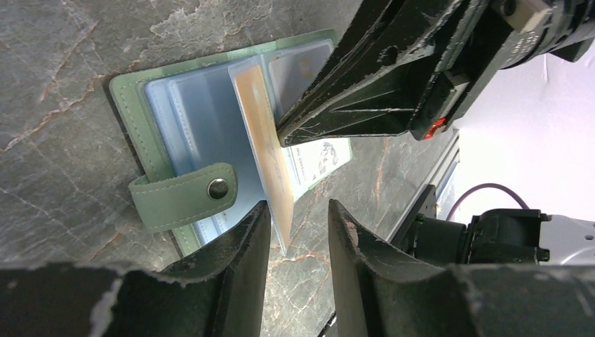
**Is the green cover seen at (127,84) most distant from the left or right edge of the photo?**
Right.

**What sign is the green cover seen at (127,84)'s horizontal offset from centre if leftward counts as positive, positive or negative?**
Positive.

